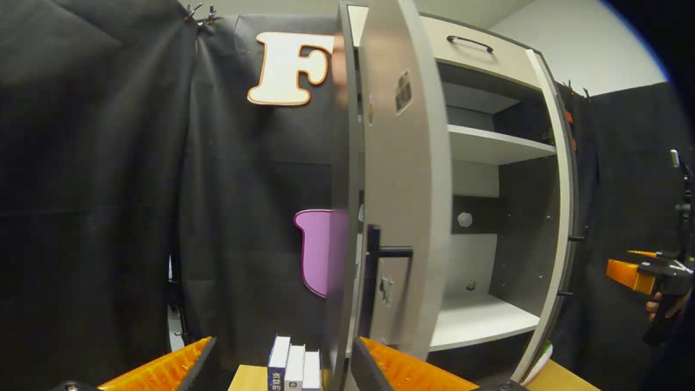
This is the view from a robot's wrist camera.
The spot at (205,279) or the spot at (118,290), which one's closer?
spot at (118,290)
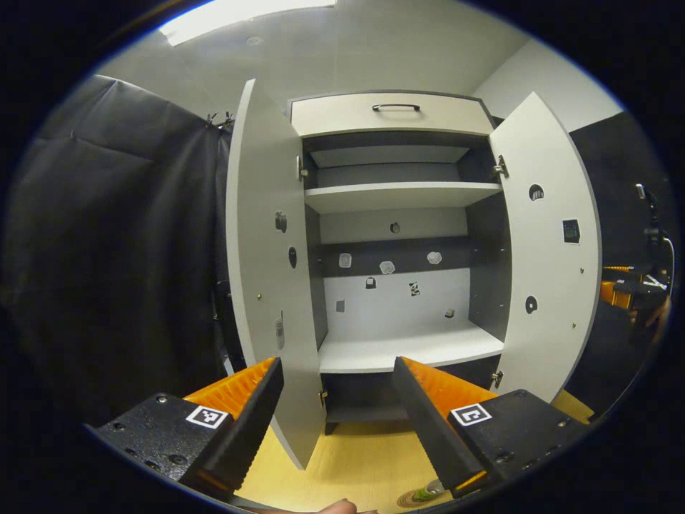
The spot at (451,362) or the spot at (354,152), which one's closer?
spot at (451,362)
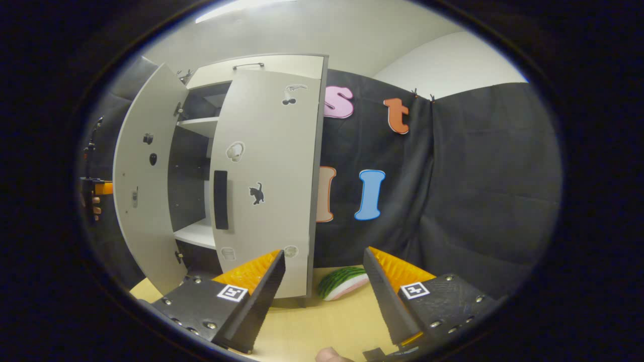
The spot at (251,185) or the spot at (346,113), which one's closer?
spot at (251,185)
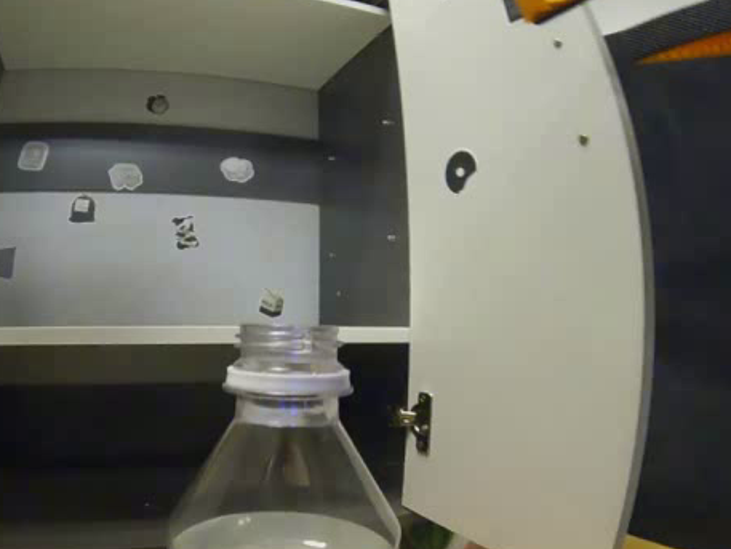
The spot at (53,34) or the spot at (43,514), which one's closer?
spot at (43,514)
